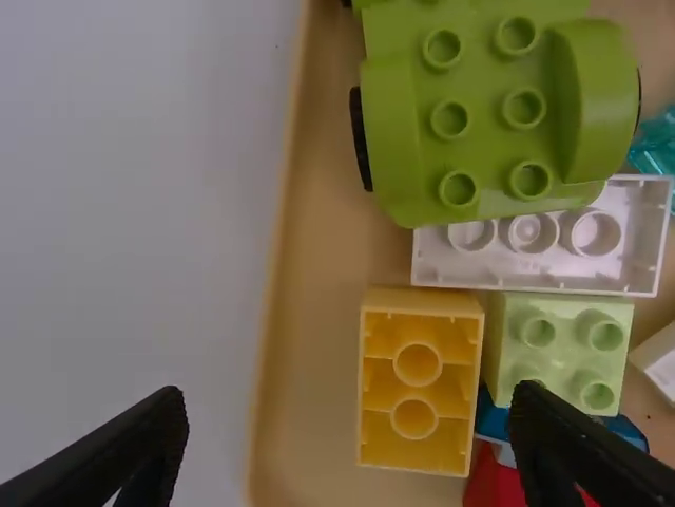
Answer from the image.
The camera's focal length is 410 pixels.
By how much, and which way, is the pale green block at pixel (561, 353) off to the side of the gripper? -> 6.1cm to the right
Distance from the end of the fingers to the hollow-side-up block at pixel (417, 380), please. -> 3.0cm
Along the viewing direction, how far away is the pale green block at pixel (561, 353)? -> 11.6cm
